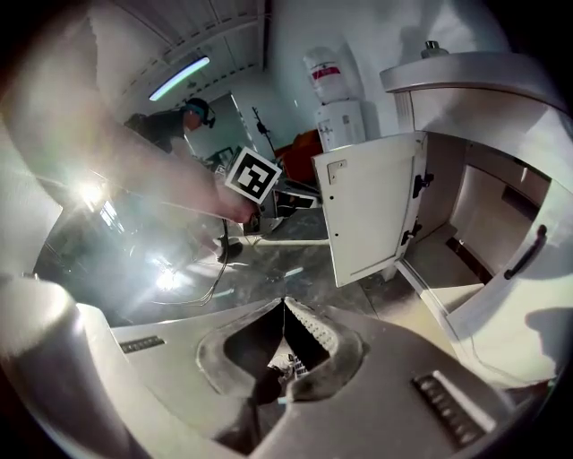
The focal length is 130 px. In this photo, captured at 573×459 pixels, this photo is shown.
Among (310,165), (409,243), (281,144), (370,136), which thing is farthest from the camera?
(281,144)

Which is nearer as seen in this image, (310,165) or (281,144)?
(310,165)

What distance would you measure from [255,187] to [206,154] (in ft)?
14.543

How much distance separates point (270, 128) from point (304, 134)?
1.565 meters

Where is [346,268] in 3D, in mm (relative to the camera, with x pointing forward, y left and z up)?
(382, -181, -113)

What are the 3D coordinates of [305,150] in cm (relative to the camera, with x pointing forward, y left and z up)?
(143.3, -23.0, 94.7)

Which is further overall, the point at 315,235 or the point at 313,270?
the point at 315,235

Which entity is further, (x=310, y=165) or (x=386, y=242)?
(x=310, y=165)

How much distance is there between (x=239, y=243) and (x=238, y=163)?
3.892ft

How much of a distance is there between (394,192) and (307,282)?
0.643 metres

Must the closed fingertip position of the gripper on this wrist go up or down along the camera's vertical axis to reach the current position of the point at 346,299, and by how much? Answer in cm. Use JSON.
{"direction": "down", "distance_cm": 28.8}

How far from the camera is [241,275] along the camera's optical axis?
973mm

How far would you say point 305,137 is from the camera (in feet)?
5.937

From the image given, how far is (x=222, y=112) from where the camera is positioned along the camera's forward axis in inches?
107.38

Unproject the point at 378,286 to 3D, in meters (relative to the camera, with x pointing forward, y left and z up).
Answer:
(0.579, -0.466, -0.279)

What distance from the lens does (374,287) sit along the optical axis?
584 millimetres

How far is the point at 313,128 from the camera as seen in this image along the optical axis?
181.5 centimetres

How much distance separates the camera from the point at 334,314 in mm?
74

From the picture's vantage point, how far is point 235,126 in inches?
117.09

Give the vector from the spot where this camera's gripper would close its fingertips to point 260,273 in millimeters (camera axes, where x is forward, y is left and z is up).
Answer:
(819, 170, -249)

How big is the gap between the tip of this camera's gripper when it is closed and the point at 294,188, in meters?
0.196

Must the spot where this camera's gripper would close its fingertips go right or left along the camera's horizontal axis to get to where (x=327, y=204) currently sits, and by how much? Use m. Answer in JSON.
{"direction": "right", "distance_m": 0.089}

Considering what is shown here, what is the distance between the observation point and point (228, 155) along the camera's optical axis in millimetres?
2822

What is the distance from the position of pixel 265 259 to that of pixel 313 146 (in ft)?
4.455

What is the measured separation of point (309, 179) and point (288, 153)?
421 millimetres

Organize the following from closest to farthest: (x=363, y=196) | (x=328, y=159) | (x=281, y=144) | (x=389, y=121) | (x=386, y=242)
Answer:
(x=328, y=159)
(x=363, y=196)
(x=386, y=242)
(x=389, y=121)
(x=281, y=144)

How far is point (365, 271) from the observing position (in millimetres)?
412
